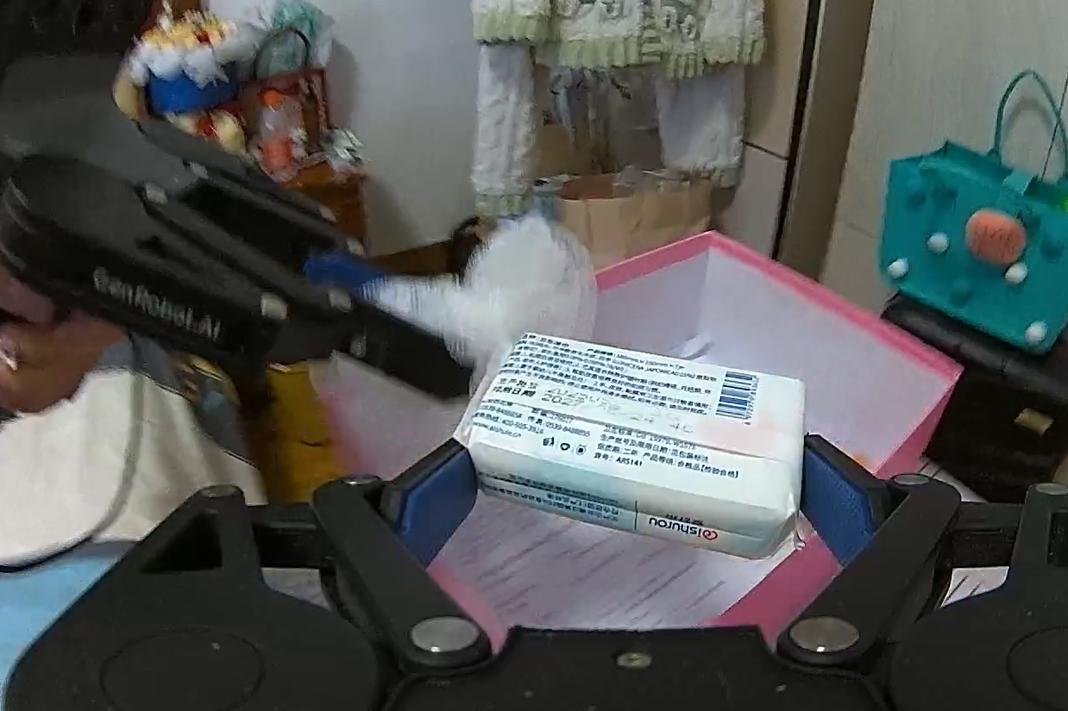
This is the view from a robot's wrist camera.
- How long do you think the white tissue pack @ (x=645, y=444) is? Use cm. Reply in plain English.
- Around 7.3 cm long.
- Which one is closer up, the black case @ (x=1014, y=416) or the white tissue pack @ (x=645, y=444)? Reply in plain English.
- The white tissue pack is nearer the lens.
